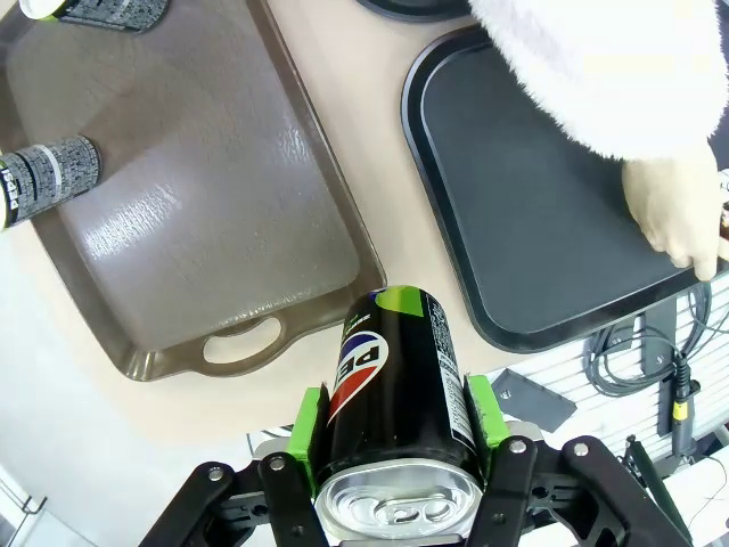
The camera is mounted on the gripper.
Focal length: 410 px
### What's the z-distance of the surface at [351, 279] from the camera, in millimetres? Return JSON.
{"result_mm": 327}

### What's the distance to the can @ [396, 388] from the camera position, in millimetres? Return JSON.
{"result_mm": 123}

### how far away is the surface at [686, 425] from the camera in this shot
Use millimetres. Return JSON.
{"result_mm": 542}

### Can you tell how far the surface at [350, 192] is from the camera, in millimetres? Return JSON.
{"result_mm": 296}

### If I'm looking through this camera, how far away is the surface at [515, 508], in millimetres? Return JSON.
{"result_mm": 78}

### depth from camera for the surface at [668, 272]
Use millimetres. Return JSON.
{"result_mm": 308}

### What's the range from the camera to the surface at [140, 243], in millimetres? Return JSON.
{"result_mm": 322}

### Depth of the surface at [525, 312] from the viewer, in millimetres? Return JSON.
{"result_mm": 333}

